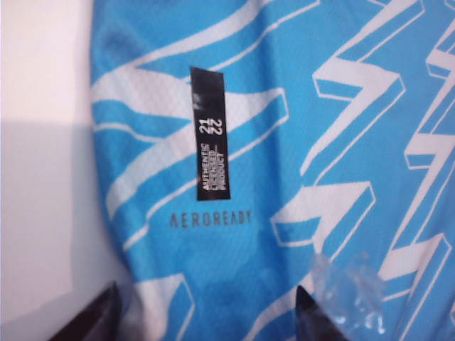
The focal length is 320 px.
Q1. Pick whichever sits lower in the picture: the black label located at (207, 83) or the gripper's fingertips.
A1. the gripper's fingertips

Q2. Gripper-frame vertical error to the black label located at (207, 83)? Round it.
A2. up: 0.05 metres

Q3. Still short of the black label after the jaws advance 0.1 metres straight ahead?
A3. no

